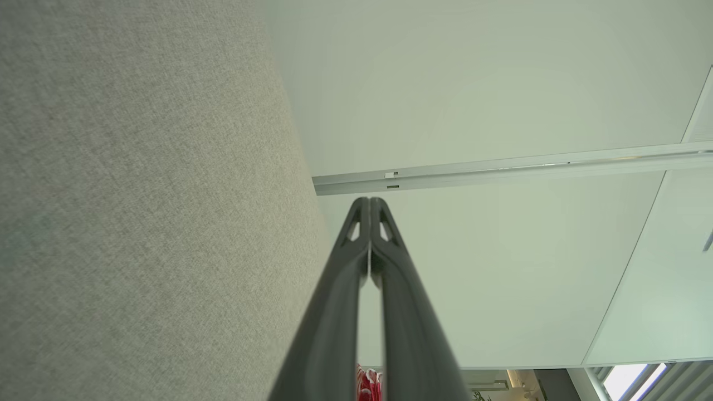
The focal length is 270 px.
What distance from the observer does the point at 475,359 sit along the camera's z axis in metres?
1.137

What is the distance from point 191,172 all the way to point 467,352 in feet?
4.283

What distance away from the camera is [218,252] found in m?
0.205

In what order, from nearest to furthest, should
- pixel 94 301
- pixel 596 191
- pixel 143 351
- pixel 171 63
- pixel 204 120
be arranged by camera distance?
pixel 94 301, pixel 143 351, pixel 171 63, pixel 204 120, pixel 596 191

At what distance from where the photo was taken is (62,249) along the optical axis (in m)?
0.112

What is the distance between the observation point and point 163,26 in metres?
0.170

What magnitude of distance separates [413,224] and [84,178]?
790mm

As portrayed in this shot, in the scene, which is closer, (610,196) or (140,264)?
(140,264)

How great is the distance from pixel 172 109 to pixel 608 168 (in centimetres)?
91.8

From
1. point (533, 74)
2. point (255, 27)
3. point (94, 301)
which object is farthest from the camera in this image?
point (533, 74)

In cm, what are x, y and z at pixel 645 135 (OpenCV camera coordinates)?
(70.7, -13.6, 62.0)

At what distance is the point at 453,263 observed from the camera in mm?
897

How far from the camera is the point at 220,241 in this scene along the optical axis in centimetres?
20.8

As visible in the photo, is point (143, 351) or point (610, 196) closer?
point (143, 351)

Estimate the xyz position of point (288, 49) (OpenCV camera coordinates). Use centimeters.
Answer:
(-15.7, -33.3, 62.4)

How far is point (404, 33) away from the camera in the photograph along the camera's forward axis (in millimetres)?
583

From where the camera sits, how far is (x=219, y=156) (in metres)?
0.213

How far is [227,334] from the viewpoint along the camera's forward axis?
0.679 feet

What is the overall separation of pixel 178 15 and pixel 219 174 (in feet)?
0.379

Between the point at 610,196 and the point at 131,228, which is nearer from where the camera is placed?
the point at 131,228

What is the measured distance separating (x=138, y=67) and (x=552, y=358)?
59.99 inches

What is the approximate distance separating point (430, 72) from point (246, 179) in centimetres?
52.9

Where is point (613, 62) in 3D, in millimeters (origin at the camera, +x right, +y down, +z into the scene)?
(558, -280, 553)
